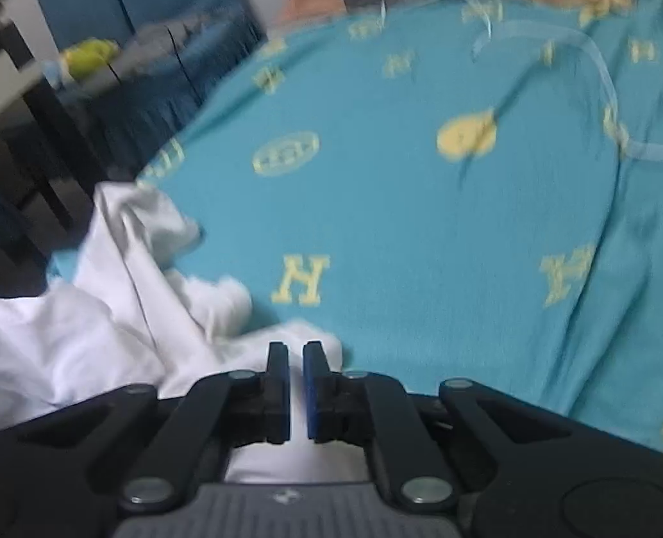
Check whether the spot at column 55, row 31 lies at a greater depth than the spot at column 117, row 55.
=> yes
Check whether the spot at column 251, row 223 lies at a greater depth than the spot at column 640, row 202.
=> yes
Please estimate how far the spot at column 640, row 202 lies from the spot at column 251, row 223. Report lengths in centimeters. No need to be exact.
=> 36 cm
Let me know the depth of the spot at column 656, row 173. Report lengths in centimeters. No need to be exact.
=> 35 cm
